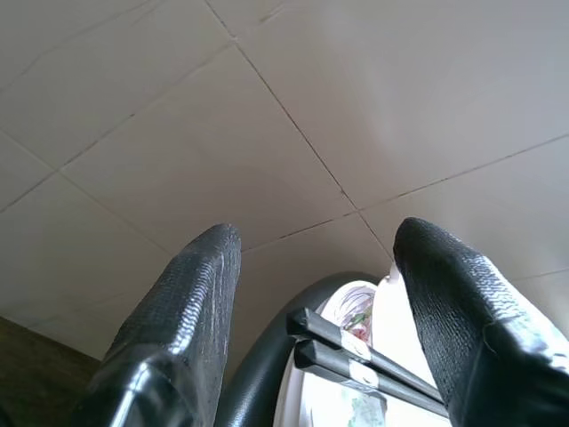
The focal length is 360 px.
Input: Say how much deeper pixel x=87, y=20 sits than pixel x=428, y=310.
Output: 18.3 cm
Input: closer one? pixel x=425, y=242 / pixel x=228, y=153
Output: pixel x=425, y=242
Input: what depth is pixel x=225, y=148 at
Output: 34.1 cm
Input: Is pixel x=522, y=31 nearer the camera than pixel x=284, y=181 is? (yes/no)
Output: yes
